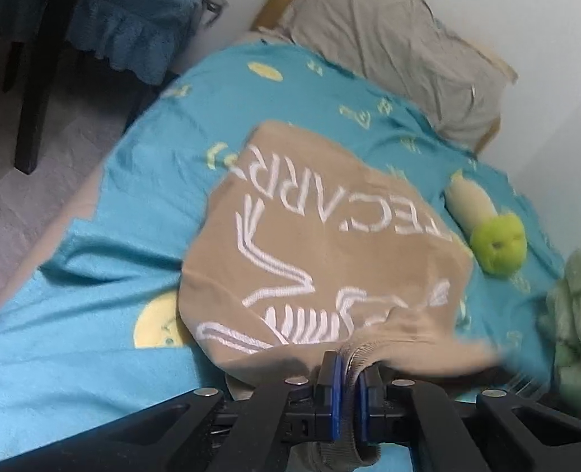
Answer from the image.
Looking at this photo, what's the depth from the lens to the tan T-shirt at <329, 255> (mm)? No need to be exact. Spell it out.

three hundred forty-three millimetres

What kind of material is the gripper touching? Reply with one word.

Fabric

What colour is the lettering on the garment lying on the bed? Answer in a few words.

White or off-white

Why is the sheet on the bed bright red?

The sheet isn't red; it's a teal-blue colour with a pale yellow and white pattern.

